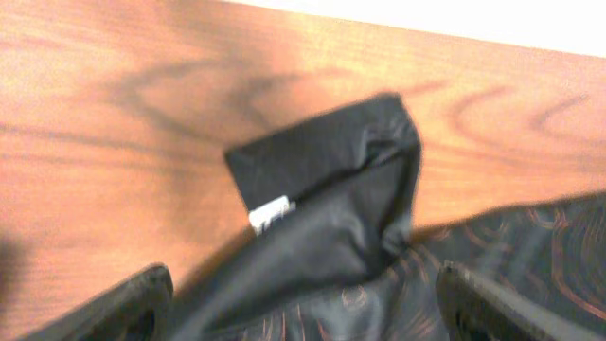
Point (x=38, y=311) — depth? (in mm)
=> 183 millimetres
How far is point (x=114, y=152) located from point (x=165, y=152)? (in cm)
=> 3.4 centimetres
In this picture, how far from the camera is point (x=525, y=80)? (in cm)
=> 34.5 centimetres
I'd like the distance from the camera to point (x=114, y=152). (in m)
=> 0.216 metres
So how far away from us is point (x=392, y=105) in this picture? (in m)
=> 0.288 metres
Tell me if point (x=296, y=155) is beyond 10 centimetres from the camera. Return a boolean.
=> true
